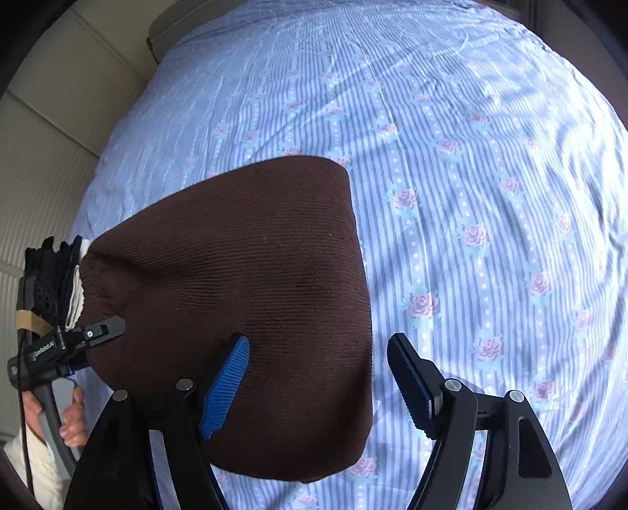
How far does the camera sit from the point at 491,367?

about 134 mm

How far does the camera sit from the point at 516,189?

about 151 mm

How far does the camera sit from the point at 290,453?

about 102 mm

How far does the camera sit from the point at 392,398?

about 153 mm

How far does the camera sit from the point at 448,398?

about 67 mm

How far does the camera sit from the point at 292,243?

about 119 mm

